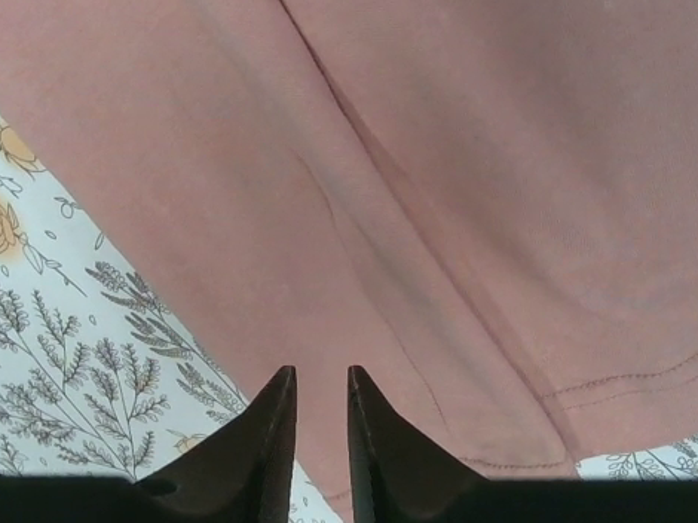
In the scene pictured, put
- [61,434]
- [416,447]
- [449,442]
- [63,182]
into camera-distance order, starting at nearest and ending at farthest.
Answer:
[416,447] → [63,182] → [449,442] → [61,434]

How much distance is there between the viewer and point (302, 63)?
163 millimetres

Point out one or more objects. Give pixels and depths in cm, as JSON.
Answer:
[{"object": "hem", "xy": [660, 378], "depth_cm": 18.7}]

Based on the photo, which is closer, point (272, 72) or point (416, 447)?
point (416, 447)

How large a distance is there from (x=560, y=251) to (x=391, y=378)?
2.84 inches

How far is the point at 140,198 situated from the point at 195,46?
2.10 inches

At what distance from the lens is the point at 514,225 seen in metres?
0.173

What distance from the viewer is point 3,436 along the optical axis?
0.862 feet

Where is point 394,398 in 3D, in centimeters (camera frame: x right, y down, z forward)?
(1.6, 5.0, 21.0)

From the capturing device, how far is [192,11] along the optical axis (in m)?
0.162

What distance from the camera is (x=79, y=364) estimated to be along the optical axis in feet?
0.760

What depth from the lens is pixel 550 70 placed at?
15.4 centimetres

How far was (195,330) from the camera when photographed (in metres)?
0.212

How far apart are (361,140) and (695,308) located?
11.0 centimetres

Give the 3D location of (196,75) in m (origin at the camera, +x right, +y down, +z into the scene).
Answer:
(-0.044, -0.053, 0.170)

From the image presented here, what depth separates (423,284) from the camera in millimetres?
187

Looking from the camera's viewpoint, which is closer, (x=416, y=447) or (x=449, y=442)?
(x=416, y=447)
